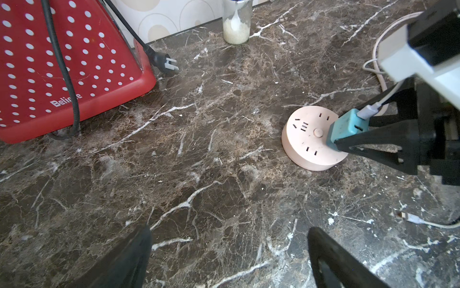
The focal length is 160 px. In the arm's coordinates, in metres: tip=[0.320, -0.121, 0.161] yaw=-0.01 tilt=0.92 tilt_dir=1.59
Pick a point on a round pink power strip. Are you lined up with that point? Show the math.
Round pink power strip: at (305, 130)
Where the gripper would land if lowered vertically: (231, 229)
Gap right in the image ≈ 0.123 m
Gap up in the image ≈ 0.135 m
Image right, in the arm's axes = (cos(yaw), sin(yaw)) = (cos(-0.01), sin(-0.01)) = (1.000, -0.010)
Image up, in the arm's axes = (-sin(yaw), cos(yaw)) = (0.010, 1.000)
Move = gap right × image right + gap up × image up = 0.123 × (1.000, -0.010) + 0.135 × (0.010, 1.000) = (0.124, 0.134) m
New position = tip + move = (0.320, -0.121) + (0.124, 0.134) = (0.444, 0.013) m
Length of the move = √(0.124² + 0.134²) = 0.183 m
Lined up (within 0.02 m)? 0.183 ≥ 0.02, so no
